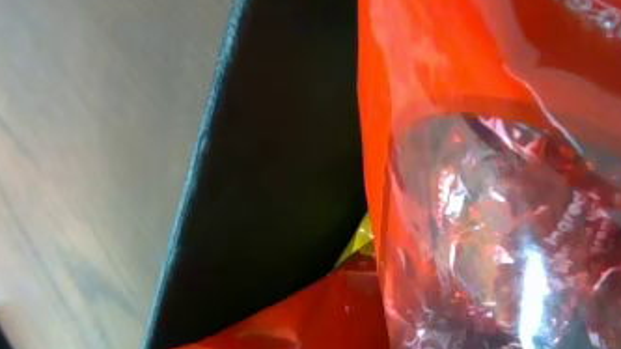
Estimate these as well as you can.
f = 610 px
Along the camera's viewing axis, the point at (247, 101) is 9.9 cm out.
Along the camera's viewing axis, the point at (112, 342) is 35.2 cm out.
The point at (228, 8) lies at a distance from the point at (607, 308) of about 18.1 cm.
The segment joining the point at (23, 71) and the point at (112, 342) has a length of 16.1 cm.
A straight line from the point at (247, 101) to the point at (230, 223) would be 2.6 cm long.
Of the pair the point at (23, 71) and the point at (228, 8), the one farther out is the point at (23, 71).
